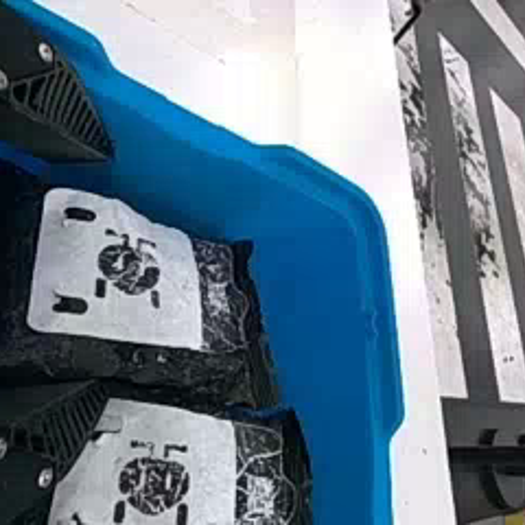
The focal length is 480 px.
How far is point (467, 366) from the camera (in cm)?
204.3
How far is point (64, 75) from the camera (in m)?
0.140
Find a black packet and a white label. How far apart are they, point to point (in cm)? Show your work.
Black packet: pixel (1, 355), depth ≈ 15.1 cm
White label: pixel (117, 292), depth ≈ 17.8 cm
Difference across the image ≈ 3.4 cm
Depth difference = 17.8 - 15.1 = 2.7 cm
Straight-line distance = √(difference across the image² + depth difference²) = √(3.4² + 2.7²) = 4.3 cm
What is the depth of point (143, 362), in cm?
17.5
